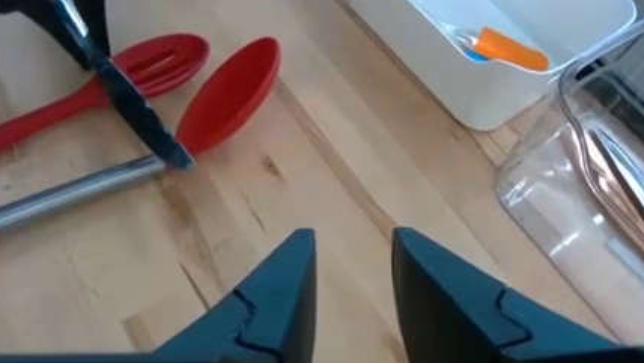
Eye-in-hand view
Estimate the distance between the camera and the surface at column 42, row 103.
The depth is 0.333 m.
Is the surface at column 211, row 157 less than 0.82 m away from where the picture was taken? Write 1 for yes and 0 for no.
1
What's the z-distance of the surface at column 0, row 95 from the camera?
I'd estimate 0.331 m.
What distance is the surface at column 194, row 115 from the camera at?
Somewhere near 0.332 m.
